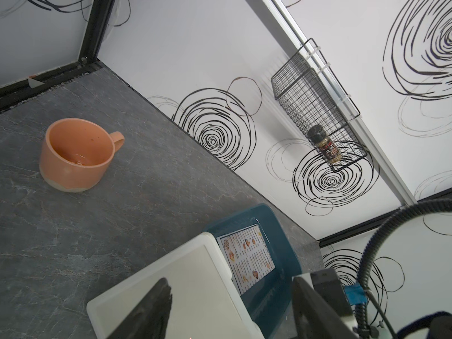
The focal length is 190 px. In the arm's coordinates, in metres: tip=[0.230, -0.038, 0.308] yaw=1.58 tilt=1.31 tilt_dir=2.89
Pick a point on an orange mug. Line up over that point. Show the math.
Orange mug: at (80, 149)
Where the gripper would land: (75, 327)
Gap right in the image ≈ -0.112 m, after correcting for the viewing angle (in raw pixels, the point is right of the landing spot)
Gap up in the image ≈ 0.240 m
Image right, in the arm's axes = (cos(yaw), sin(yaw)) = (cos(1.58), sin(1.58)) = (-0.009, 1.000)
Image up, in the arm's axes = (-sin(yaw), cos(yaw)) = (-1.000, -0.009)
Move = gap right × image right + gap up × image up = -0.112 × (-0.009, 1.000) + 0.240 × (-1.000, -0.009) = (-0.239, -0.114) m
Target = tip + move = (0.230, -0.038) + (-0.239, -0.114) = (-0.009, -0.152) m
Distance to move = √((-0.239)² + (-0.114)²) = 0.265 m
Lined up already (within 0.02 m)? 0.265 ≥ 0.02, so no
